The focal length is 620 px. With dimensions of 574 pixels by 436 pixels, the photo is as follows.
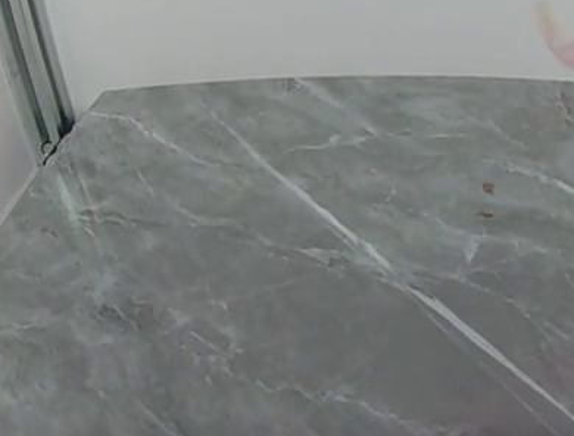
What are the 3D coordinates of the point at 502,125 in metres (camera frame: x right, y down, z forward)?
(0.134, -0.059, 0.370)

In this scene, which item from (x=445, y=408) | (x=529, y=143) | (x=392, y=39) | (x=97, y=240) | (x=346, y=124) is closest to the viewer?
(x=445, y=408)

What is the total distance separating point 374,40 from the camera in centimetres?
42.6

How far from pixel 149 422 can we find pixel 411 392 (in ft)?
0.340

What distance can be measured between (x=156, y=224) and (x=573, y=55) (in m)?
0.309

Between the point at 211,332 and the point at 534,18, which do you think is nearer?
the point at 211,332

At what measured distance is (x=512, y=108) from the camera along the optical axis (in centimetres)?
38.8

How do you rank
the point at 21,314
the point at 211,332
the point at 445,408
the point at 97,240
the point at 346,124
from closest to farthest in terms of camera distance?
the point at 445,408
the point at 211,332
the point at 21,314
the point at 97,240
the point at 346,124

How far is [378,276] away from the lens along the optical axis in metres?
0.281

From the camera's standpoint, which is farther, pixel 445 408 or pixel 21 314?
pixel 21 314

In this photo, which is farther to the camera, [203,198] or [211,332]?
[203,198]

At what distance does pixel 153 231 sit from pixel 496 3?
0.894ft

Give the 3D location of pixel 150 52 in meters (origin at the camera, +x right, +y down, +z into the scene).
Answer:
(-0.106, -0.127, 0.454)

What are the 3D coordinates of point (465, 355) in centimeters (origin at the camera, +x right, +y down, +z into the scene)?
(7.1, 5.5, 23.9)

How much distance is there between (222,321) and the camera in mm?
270

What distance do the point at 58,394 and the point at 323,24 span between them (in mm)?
301

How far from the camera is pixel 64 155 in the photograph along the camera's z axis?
406 millimetres

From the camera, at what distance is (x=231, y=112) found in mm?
417

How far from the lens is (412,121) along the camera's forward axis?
0.384 m

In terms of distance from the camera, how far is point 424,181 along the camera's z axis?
33.2 cm

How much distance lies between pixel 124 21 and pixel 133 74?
0.045 metres

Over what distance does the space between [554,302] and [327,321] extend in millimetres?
101

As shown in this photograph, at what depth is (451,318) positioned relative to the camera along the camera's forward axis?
25.5cm
